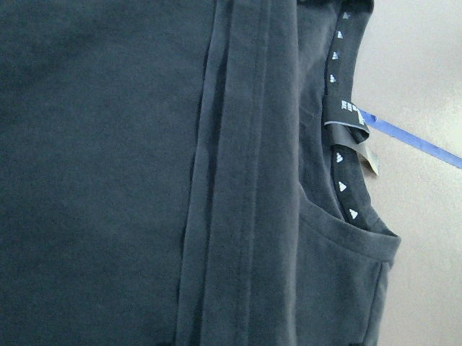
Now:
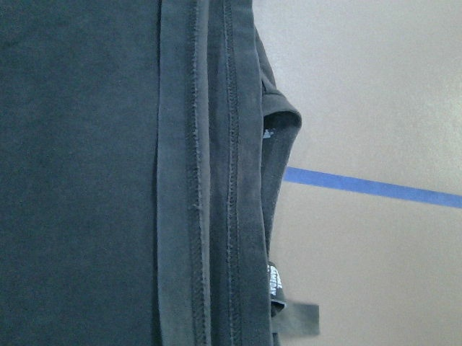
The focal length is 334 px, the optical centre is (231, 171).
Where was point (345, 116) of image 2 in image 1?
[422, 92]
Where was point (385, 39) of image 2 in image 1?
[447, 39]
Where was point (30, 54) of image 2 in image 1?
out of view
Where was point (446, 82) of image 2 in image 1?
out of view
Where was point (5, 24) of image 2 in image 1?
out of view
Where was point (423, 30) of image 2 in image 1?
out of view
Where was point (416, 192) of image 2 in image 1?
out of view
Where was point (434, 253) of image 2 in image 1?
out of view
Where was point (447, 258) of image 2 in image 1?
out of view
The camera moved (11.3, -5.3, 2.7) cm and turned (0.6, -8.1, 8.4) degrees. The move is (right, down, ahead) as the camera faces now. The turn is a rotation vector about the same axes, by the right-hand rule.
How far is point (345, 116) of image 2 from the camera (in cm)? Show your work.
Match in image 1: (422, 92)
Lens distortion: small
Without the rotation = (422, 92) rotated by (-0.6, 8.1, -8.4) degrees = (474, 55)
Parallax in x = 474 - 345 = 129 px
Pixels from centre = 474 - 231 = 243 px
Depth = (focal length * move right - pixels from centre * move ahead) / parallax = (334 * 11.3 - 243 * 2.7) / 129 = (3774.2 - 656.1) / 129 = 3118.1 / 129 = 24.2 cm
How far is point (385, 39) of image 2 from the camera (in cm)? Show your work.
Match in image 1: (447, 39)
Lens distortion: small
Without the rotation = (447, 39) rotated by (-0.6, 8.1, -8.4) degrees = (495, -8)
Parallax in x = 495 - 385 = 110 px
Pixels from centre = 495 - 231 = 264 px
Depth = (focal length * move right - pixels from centre * move ahead) / parallax = (334 * 11.3 - 264 * 2.7) / 110 = (3774.2 - 712.8) / 110 = 3061.4 / 110 = 27.8 cm
